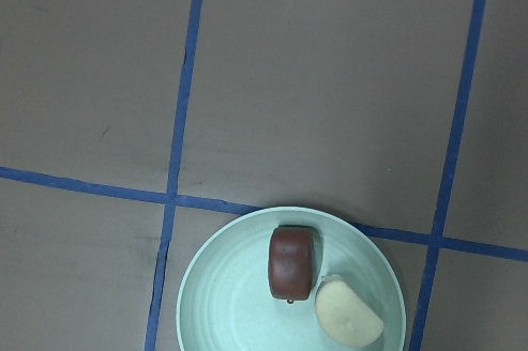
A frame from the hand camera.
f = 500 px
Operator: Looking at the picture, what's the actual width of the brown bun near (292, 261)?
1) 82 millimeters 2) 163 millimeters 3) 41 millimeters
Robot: 3) 41 millimeters
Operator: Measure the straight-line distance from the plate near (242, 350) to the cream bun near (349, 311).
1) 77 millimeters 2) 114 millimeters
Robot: 2) 114 millimeters
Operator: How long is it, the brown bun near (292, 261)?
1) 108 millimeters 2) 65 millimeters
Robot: 2) 65 millimeters
